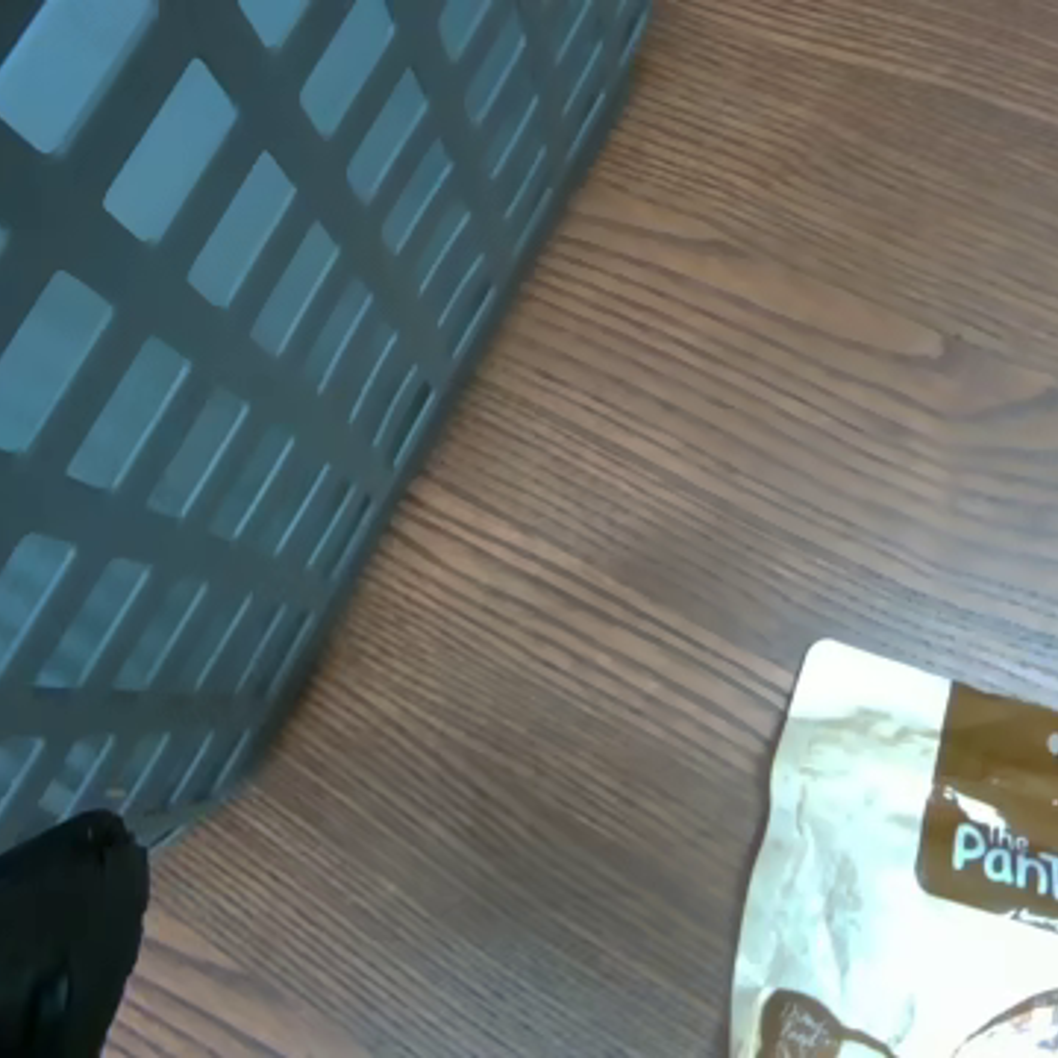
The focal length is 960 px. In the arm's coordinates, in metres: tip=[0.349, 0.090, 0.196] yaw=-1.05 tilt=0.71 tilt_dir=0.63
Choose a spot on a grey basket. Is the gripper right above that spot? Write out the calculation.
Grey basket: at (116, 236)
Where the gripper would land: (693, 808)
Gap right in the image ≈ -0.077 m
Gap up in the image ≈ 0.085 m
Image right, in the arm's axes = (cos(yaw), sin(yaw)) = (cos(-1.05), sin(-1.05)) = (0.498, -0.867)
Image up, in the arm's axes = (-sin(yaw), cos(yaw)) = (0.867, 0.498)
Move = gap right × image right + gap up × image up = -0.077 × (0.498, -0.867) + 0.085 × (0.867, 0.498) = (0.035, 0.109) m
New position = tip + move = (0.349, 0.090) + (0.035, 0.109) = (0.384, 0.199) m
Distance to move = √(0.035² + 0.109²) = 0.114 m
Lined up (within 0.02 m)? 0.114 ≥ 0.02, so no
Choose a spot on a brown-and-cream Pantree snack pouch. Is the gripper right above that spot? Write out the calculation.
Brown-and-cream Pantree snack pouch: at (971, 812)
Where the gripper would land: (693, 808)
Gap right in the image ≈ 0.078 m
Gap up in the image ≈ 0.000 m
Image right, in the arm's axes = (cos(yaw), sin(yaw)) = (cos(-1.05), sin(-1.05)) = (0.498, -0.867)
Image up, in the arm's axes = (-sin(yaw), cos(yaw)) = (0.867, 0.498)
Move = gap right × image right + gap up × image up = 0.078 × (0.498, -0.867) + 0.000 × (0.867, 0.498) = (0.039, -0.068) m
New position = tip + move = (0.349, 0.090) + (0.039, -0.068) = (0.388, 0.022) m
Distance to move = √(0.039² + (-0.068)²) = 0.078 m
Lined up (within 0.02 m)? 0.078 ≥ 0.02, so no
